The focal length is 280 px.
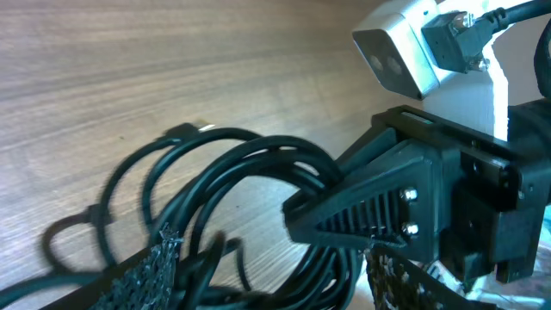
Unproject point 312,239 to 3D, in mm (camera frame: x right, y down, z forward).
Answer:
(19, 45, 150)

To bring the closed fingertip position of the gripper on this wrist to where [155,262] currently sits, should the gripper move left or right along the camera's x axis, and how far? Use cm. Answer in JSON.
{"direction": "left", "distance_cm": 3.6}

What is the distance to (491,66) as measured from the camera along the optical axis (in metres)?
0.114

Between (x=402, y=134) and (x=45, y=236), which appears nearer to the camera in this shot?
(x=402, y=134)

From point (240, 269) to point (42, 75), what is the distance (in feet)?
1.041

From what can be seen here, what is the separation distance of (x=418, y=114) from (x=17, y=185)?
1.145ft

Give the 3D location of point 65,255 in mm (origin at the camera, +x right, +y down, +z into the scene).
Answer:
(-205, 97, 269)

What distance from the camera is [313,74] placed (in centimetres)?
53.6

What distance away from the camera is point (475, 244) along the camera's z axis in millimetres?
127

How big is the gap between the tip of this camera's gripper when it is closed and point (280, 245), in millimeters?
322

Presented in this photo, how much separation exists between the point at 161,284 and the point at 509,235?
0.454 ft

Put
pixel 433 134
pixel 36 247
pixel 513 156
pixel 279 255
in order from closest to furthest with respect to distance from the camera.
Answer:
1. pixel 513 156
2. pixel 433 134
3. pixel 36 247
4. pixel 279 255

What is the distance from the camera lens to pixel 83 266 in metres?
0.274

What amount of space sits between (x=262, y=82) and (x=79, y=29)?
0.251 meters

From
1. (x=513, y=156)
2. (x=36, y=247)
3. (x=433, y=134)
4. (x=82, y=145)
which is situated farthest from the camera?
(x=82, y=145)

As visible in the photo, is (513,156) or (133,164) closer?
(513,156)

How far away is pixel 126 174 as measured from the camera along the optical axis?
316 mm

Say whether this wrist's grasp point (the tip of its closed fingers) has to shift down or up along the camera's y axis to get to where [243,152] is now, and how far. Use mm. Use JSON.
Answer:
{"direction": "up", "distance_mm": 35}

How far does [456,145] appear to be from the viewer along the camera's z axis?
129 mm

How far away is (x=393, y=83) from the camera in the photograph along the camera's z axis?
14.5 centimetres

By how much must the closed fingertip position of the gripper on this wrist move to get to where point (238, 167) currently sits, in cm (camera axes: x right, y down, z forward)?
(-1.7, -2.8, 3.3)

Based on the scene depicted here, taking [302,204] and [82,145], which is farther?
[82,145]

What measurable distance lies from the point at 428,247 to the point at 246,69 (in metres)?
0.382

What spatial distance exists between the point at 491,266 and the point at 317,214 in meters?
0.082

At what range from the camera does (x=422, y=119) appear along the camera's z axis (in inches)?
6.22

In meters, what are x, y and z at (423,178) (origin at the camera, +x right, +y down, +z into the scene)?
(0.068, 0.011, 0.129)

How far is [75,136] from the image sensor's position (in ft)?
0.980
